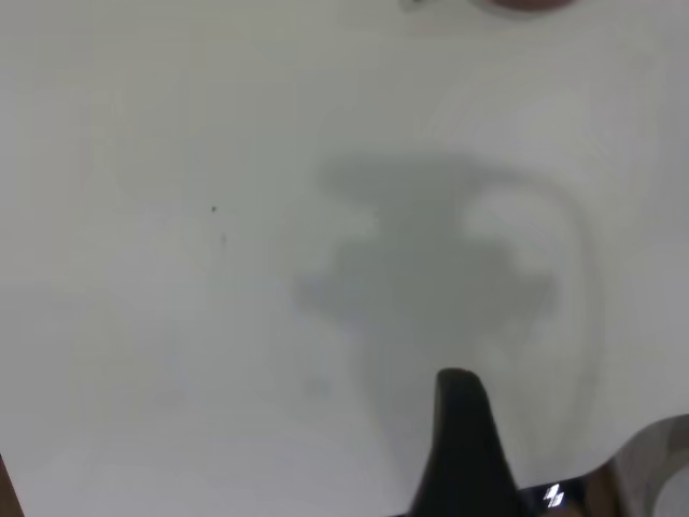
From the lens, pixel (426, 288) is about 43 cm away.
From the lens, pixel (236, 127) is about 44 cm away.
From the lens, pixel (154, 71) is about 45 cm away.
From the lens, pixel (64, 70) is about 46 cm away.
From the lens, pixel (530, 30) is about 40 cm away.
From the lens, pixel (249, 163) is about 44 cm away.
